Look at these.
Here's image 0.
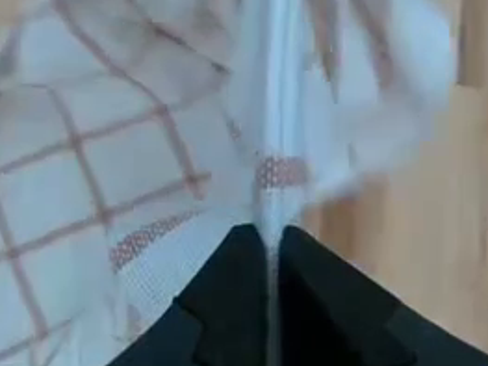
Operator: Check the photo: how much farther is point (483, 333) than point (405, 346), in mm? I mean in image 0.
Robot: 372 millimeters
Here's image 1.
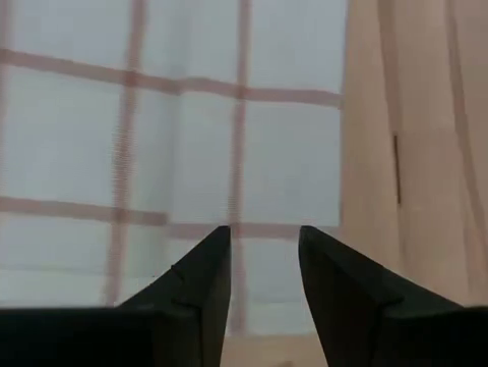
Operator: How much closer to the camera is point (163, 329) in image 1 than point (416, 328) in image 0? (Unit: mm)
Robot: 33 millimeters
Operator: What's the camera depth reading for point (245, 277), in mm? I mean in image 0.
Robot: 82 millimeters
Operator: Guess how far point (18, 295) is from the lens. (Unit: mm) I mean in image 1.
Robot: 151 millimeters
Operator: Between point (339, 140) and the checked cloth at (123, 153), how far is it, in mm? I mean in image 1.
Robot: 118 millimeters
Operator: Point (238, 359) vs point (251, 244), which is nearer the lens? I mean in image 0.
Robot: Point (238, 359)
